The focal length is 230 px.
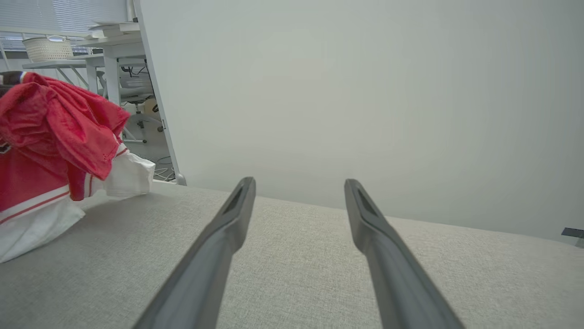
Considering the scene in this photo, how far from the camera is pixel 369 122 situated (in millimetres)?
537

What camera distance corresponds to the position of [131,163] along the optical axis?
42.4 centimetres

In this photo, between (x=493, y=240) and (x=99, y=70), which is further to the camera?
(x=99, y=70)

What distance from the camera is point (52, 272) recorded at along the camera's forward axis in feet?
0.94

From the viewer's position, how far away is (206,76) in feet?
2.19

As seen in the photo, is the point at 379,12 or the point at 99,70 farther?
the point at 99,70

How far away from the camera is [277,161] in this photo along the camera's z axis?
68.2 cm

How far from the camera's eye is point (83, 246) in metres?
0.33

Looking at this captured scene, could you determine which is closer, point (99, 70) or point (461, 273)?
point (461, 273)

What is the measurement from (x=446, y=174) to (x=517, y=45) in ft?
0.91

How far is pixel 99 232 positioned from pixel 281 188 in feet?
1.50

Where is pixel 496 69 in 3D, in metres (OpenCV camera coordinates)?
(0.391, -0.183, 0.411)

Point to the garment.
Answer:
[54,133]

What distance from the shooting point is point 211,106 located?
70.3cm

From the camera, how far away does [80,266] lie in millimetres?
296

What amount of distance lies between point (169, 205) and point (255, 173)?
316 millimetres

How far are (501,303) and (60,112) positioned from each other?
1.890 feet

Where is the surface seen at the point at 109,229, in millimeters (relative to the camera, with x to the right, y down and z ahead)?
(-310, 110, 371)
